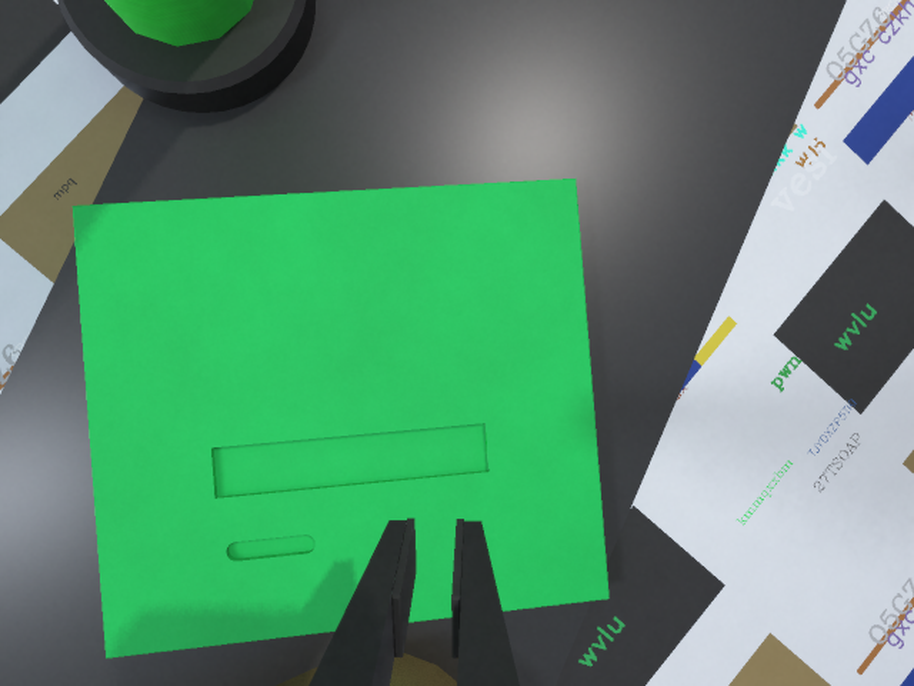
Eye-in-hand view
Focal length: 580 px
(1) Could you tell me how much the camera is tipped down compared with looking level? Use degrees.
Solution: 85°
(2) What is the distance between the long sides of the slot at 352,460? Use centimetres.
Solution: 2 centimetres
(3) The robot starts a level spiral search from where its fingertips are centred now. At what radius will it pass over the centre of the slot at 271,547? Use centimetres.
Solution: 6 centimetres
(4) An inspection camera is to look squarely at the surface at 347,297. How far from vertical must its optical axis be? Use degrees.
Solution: 0°
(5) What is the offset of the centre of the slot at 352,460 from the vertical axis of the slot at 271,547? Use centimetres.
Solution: 4 centimetres
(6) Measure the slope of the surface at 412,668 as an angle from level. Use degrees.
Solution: 90°
